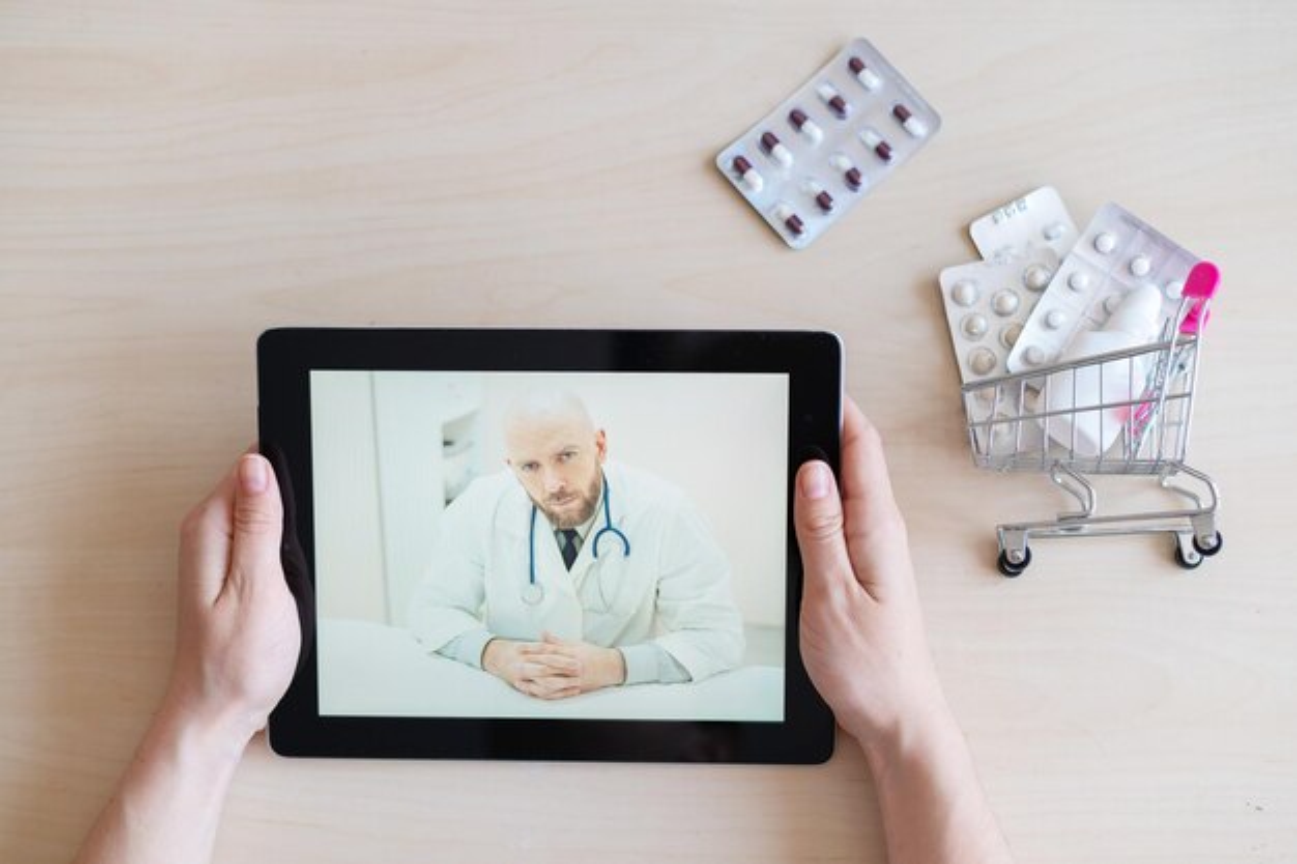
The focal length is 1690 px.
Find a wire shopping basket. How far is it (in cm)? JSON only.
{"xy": [1105, 436], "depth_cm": 71.6}
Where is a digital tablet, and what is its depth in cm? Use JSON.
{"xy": [548, 541], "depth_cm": 71.8}
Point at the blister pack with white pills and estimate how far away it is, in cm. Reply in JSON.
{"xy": [829, 144], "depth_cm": 75.6}
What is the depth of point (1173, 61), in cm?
75.6
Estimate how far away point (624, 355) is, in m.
0.72
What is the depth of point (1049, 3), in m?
0.76
